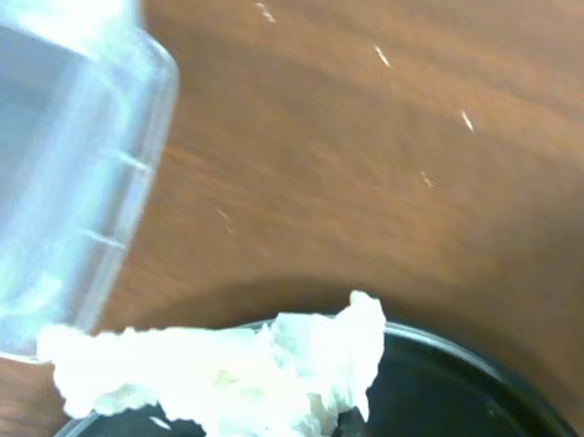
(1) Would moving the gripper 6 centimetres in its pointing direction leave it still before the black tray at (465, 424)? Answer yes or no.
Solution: Yes
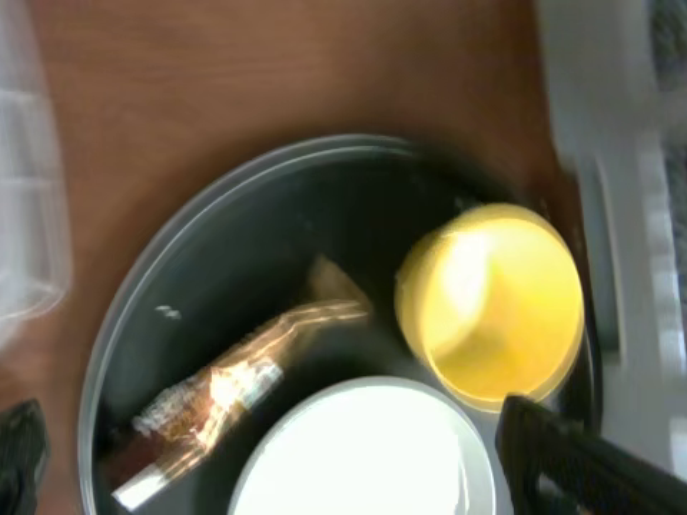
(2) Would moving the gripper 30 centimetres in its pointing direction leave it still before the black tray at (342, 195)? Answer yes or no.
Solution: No
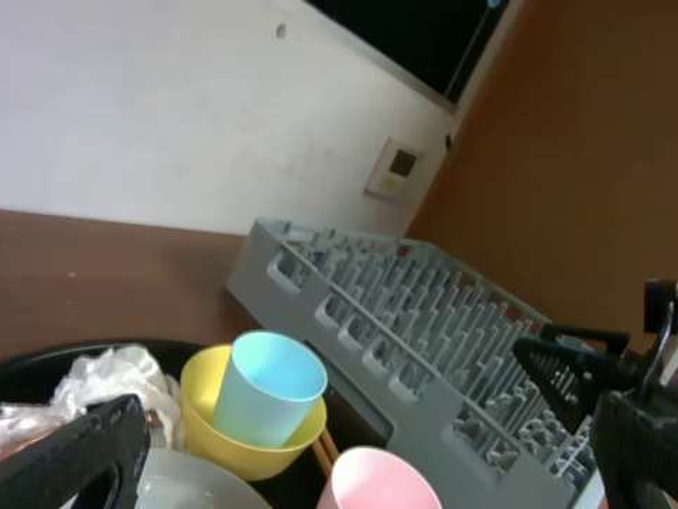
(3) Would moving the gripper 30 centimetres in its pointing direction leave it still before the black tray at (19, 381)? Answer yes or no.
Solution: No
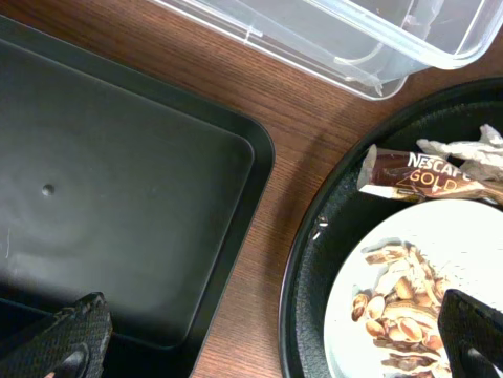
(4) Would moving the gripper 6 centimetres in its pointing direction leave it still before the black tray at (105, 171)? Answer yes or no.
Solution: Yes
